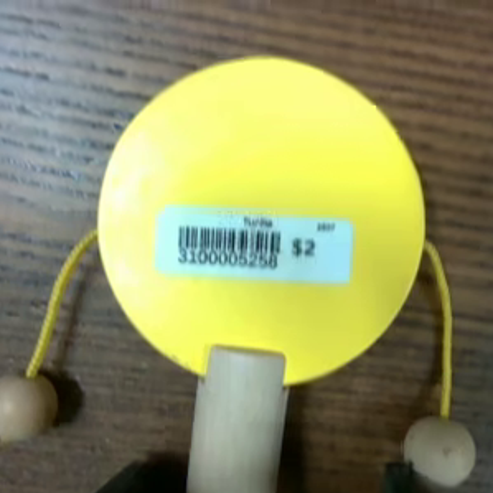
Is the x-value of the ball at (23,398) larger than that of the disc in the image? no
To slide the ball horizontally in the image until it touches the disc, which way does the ball move, left or right? right
A caption banner slides in from one edge of the photo. From which edge, bottom or top, must it come to cover the ball before the disc? bottom
If the picture were flipped upside down, would the ball be above the disc? yes
Is this statement true or false: the disc is smaller than the ball in real life? false
A snug case is made for the ball and another for the disc. Which case should the gripper reach for to store the disc, the bigger box or the smaller box? the bigger box
